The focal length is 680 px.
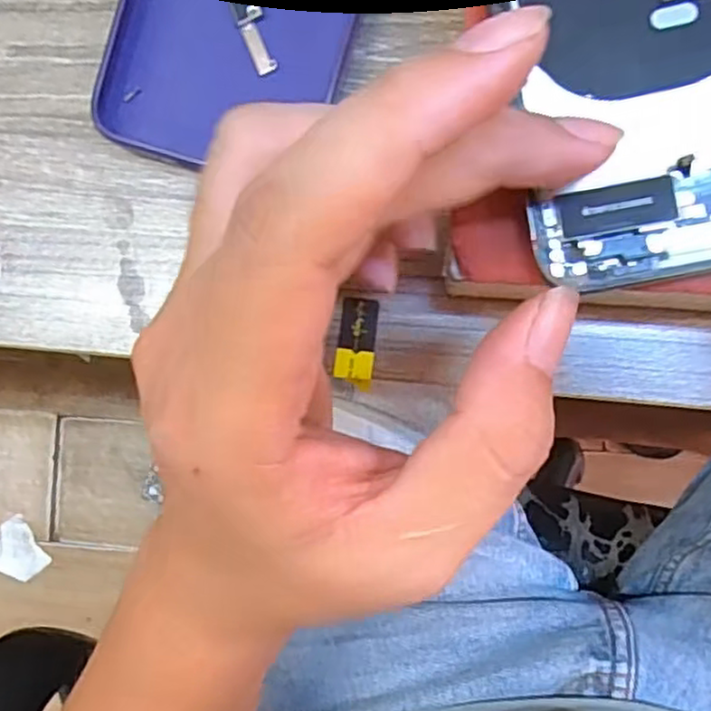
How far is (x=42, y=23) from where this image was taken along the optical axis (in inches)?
8.82

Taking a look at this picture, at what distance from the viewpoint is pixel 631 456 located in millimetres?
895

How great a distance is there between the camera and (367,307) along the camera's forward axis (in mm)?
211

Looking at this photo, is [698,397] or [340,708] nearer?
[698,397]

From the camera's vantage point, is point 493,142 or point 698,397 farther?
point 698,397

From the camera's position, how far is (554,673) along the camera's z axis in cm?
34.1

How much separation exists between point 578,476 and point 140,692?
0.73 metres

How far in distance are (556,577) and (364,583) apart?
287 mm

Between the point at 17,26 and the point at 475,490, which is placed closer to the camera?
the point at 475,490

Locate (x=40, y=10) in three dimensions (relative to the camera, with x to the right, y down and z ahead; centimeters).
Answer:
(-10.3, -11.3, 22.4)

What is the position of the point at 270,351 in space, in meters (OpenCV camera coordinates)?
(-0.015, -0.001, 0.119)

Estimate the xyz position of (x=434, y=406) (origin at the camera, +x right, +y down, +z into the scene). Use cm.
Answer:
(4.8, 3.1, 41.7)

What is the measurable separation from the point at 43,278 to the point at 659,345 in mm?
194

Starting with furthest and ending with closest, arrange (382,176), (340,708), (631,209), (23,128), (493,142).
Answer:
(340,708) → (23,128) → (631,209) → (493,142) → (382,176)

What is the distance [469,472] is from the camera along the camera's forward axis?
141 mm

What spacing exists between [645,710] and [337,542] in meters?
0.28

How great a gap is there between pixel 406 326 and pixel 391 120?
11.0cm

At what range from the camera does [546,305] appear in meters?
0.14

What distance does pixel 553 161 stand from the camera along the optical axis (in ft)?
0.45

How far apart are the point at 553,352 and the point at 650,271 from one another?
35 mm

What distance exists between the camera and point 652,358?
20.1cm

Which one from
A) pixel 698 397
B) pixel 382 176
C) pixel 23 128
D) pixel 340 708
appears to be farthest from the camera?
pixel 340 708

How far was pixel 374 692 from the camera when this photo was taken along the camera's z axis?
347 mm
